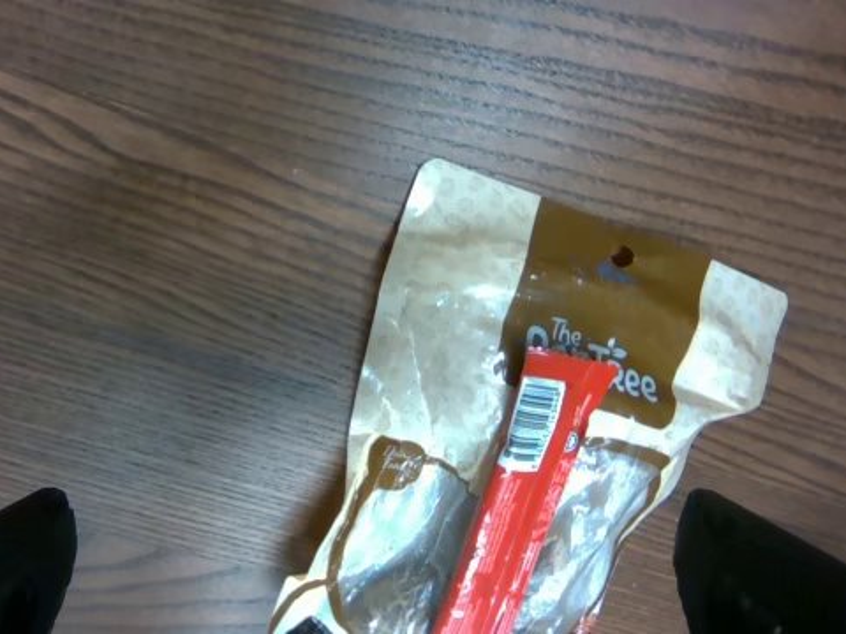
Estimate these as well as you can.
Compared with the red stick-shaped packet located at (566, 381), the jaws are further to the left in the image.
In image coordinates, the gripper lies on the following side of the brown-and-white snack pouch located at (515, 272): left.
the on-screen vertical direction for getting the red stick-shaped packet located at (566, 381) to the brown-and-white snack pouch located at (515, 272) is up
